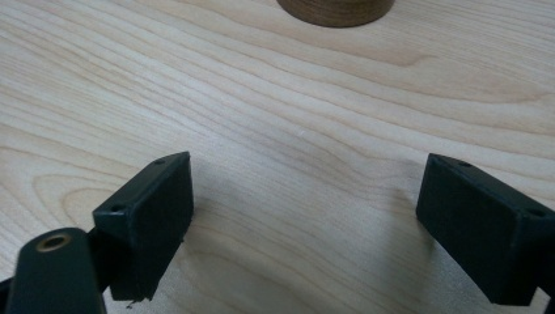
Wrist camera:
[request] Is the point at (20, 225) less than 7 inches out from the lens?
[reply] yes
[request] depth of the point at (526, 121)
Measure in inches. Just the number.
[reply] 4.7
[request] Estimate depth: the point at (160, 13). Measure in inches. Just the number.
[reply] 6.0
